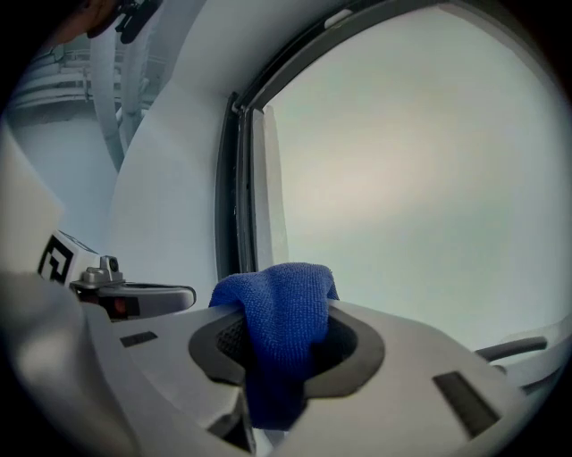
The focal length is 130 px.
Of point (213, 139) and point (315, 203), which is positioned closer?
point (315, 203)

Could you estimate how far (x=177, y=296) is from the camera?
0.116 metres

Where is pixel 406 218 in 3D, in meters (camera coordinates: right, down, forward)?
(0.161, -0.014, 0.146)

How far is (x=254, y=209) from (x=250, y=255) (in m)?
0.113

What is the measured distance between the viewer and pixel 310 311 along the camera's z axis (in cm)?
7.2

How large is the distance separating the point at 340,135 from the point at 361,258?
0.222 meters

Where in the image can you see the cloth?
[281, 312]

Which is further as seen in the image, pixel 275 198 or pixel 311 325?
pixel 275 198

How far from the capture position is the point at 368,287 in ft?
0.584

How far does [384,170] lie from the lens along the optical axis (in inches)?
6.48

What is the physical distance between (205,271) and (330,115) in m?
0.454

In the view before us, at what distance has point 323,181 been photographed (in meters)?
0.243

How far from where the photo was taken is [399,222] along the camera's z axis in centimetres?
15.3

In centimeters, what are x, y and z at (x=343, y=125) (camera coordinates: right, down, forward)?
(10.8, -19.6, 20.7)

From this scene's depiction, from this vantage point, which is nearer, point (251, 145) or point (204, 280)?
point (204, 280)

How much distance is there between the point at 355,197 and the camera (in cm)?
19.9

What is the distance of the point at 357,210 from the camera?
197 mm

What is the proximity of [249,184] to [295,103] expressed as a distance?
10.39 inches
